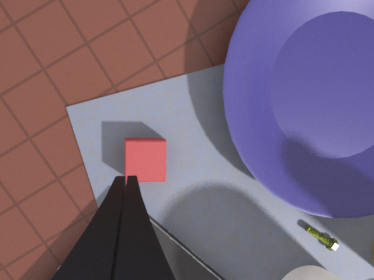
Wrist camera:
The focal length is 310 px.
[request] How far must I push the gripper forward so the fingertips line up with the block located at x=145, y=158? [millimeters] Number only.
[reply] 91
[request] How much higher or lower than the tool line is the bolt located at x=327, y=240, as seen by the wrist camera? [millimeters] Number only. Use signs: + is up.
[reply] -118
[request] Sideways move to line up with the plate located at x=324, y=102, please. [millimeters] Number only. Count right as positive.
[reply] 153
